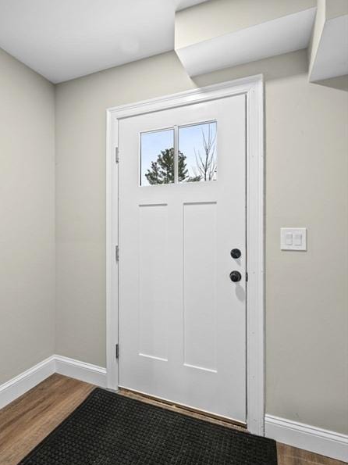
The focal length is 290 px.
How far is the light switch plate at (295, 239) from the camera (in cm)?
165.0
